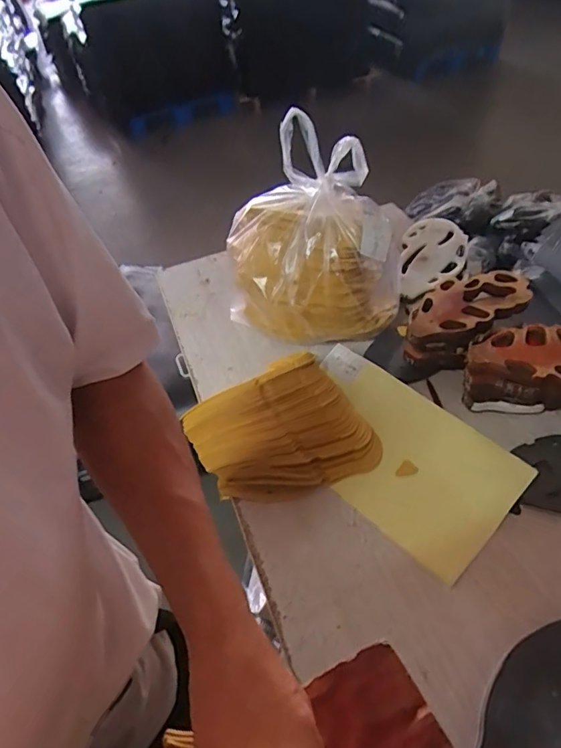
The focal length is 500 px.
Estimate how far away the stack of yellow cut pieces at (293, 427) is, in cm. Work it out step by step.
Endpoints: (207, 472), (345, 394)
Physical size: about 23.0 cm
Size in the image = sqrt((345 - 207)^2 + (472 - 394)^2) = 159 px
Depth = focal length * physical size / size in the image = 500 * 23.0 / 159 = 72.3 cm
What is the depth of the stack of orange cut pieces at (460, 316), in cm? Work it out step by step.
Endpoints: (414, 367), (517, 272)
Physical size: about 22.7 cm
Size in the image = sqrt((517 - 414)^2 + (367 - 272)^2) = 140 px
Depth = focal length * physical size / size in the image = 500 * 22.7 / 140 = 81.1 cm
